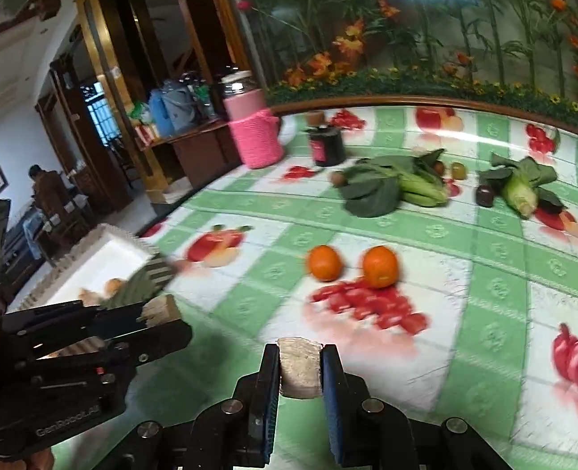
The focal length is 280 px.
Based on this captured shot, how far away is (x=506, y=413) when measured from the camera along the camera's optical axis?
9.8 cm

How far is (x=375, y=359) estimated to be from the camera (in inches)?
6.25

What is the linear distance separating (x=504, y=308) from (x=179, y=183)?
214.9cm

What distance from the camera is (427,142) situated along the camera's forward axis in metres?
0.424

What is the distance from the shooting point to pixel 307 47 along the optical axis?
1.111 meters

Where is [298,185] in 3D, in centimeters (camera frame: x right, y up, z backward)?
(1.3, 7.3, -39.9)

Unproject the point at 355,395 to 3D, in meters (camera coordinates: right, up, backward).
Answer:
(0.022, -0.052, -0.077)

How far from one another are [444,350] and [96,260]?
1.541 feet

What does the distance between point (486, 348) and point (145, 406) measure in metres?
0.256

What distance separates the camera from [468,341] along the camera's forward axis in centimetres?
14.8

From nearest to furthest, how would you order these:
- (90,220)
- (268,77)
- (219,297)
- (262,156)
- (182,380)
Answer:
(182,380) < (219,297) < (262,156) < (268,77) < (90,220)

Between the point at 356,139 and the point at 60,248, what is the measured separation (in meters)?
3.986

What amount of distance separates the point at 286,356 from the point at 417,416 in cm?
9.3

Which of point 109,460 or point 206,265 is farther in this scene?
point 206,265

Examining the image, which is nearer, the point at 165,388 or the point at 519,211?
the point at 165,388

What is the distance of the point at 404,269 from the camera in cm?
21.7

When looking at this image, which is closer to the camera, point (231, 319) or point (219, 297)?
point (231, 319)

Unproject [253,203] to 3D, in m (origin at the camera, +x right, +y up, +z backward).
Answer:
(-0.049, 0.046, -0.386)

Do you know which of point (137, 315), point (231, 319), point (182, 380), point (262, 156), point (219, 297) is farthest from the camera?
point (262, 156)

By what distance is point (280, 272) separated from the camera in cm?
25.2

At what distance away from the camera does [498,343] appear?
0.138 meters

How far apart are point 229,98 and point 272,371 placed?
0.470 m

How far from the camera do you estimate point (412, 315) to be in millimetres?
178
